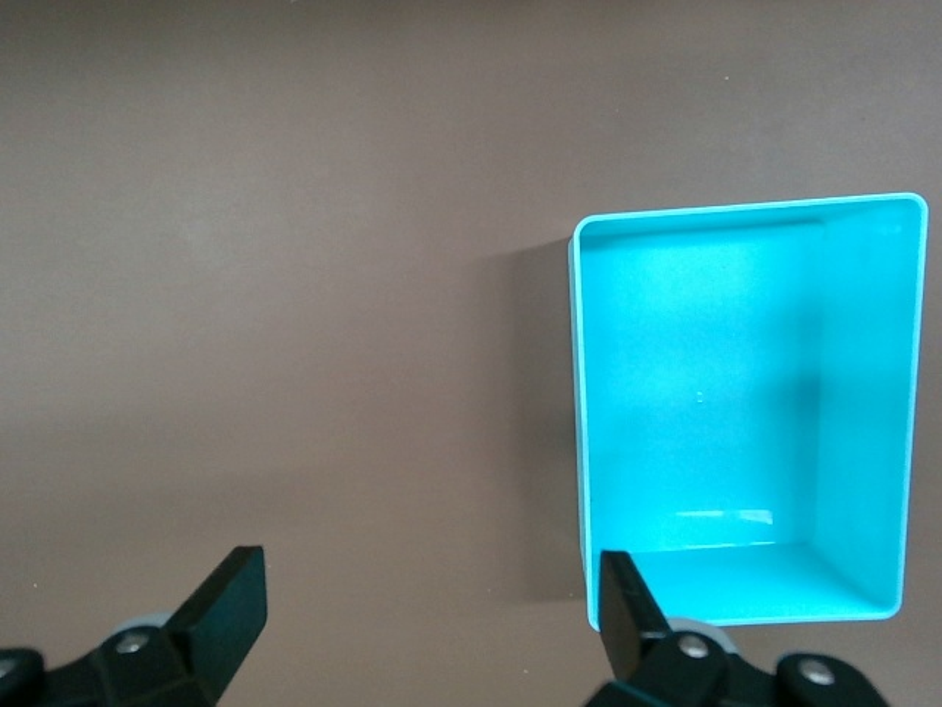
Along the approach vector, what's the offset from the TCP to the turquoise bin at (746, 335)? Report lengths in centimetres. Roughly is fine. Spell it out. Thirty-four centimetres.
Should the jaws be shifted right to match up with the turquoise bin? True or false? True.
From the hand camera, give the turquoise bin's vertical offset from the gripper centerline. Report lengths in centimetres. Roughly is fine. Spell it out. Up four centimetres.
